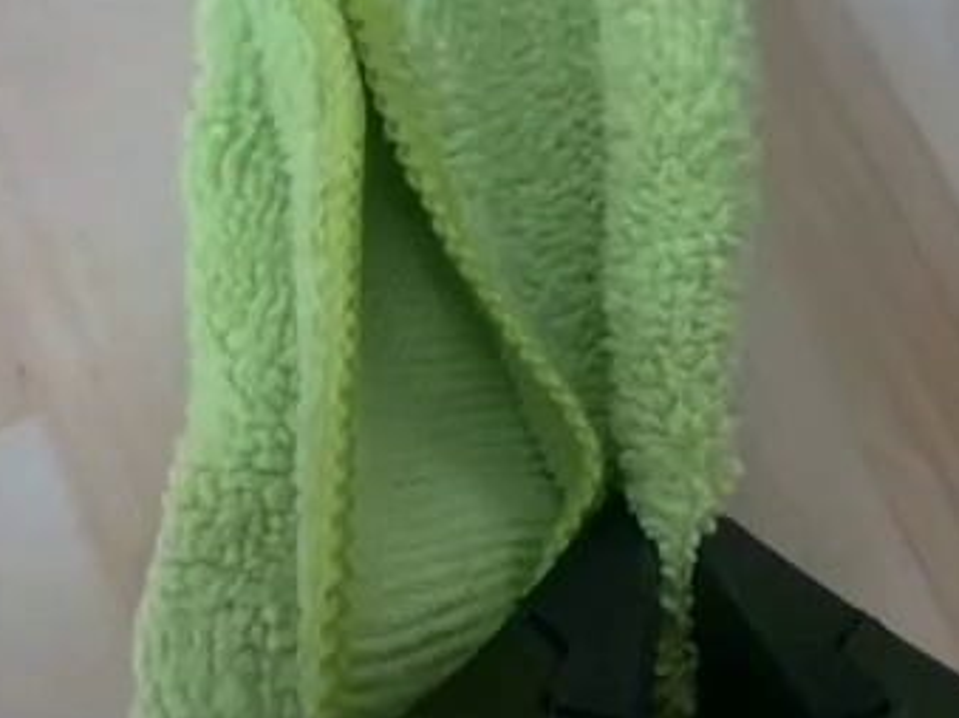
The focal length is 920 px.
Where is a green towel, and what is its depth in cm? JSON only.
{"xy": [471, 156], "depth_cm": 11.1}
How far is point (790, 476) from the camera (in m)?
0.120
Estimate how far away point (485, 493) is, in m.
0.106
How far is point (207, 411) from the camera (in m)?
0.102
